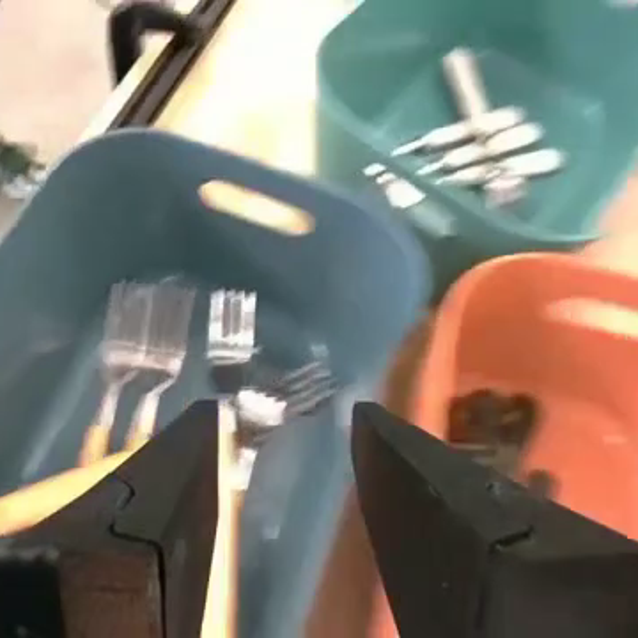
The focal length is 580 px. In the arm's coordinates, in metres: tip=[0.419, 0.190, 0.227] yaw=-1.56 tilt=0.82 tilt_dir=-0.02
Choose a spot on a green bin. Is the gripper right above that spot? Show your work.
Green bin: at (373, 107)
Where the gripper would land: (244, 548)
Gap right in the picture ≈ 0.098 m
Gap up in the picture ≈ 0.307 m
Picture right, in the arm's axes = (cos(yaw), sin(yaw)) = (cos(-1.56), sin(-1.56)) = (0.011, -1.000)
Picture up, in the arm's axes = (-sin(yaw), cos(yaw)) = (1.000, 0.011)
Move = gap right × picture right + gap up × picture up = 0.098 × (0.011, -1.000) + 0.307 × (1.000, 0.011) = (0.308, -0.095) m
Goal = tip + move = (0.419, 0.190) + (0.308, -0.095) = (0.727, 0.095) m
Length of the move = √(0.308² + (-0.095)²) = 0.322 m
Lined up (within 0.02 m)? 0.322 ≥ 0.02, so no
